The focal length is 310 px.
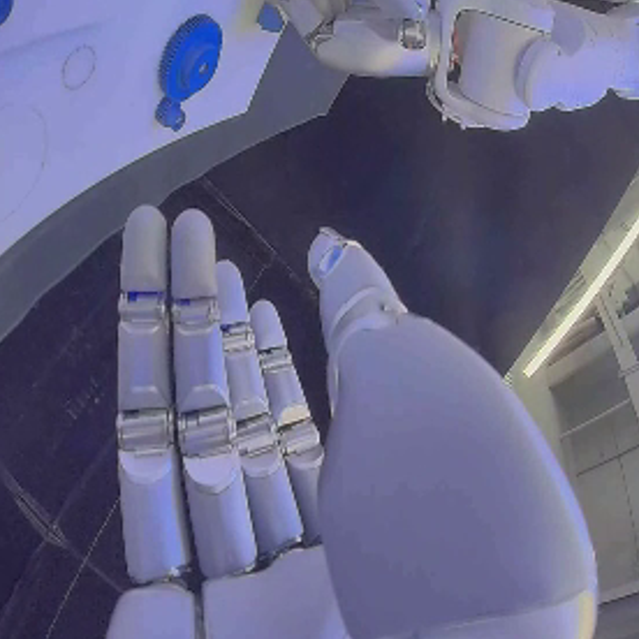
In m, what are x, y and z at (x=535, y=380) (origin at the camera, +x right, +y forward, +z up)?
(1.937, 2.343, -0.417)

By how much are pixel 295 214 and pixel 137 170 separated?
2.522 feet

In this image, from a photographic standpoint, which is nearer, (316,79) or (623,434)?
(316,79)

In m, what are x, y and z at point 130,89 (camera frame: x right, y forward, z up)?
(-0.146, 0.195, 0.140)

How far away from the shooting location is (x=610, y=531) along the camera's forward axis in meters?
1.506

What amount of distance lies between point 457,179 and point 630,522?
252.5cm

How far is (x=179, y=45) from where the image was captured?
195 mm

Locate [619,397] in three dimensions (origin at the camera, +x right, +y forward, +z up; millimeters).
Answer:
(2639, 1901, -500)

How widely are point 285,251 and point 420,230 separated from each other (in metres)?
0.468

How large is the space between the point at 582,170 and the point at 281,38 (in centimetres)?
126.3

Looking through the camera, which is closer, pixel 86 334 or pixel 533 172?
pixel 86 334

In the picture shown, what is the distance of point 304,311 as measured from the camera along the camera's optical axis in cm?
95.1

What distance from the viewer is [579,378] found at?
2300mm

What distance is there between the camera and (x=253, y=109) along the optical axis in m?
0.420

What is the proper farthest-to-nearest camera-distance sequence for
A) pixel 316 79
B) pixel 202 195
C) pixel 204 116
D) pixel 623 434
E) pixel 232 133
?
pixel 623 434
pixel 202 195
pixel 316 79
pixel 232 133
pixel 204 116

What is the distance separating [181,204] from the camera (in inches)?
31.86

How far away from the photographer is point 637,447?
1.649m

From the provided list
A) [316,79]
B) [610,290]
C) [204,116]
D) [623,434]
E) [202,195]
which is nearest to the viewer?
[204,116]

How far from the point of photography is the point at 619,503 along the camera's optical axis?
5.133ft

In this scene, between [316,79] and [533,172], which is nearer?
[316,79]

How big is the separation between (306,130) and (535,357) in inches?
93.46

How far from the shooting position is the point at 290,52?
15.13 inches

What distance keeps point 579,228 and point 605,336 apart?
6.365 feet
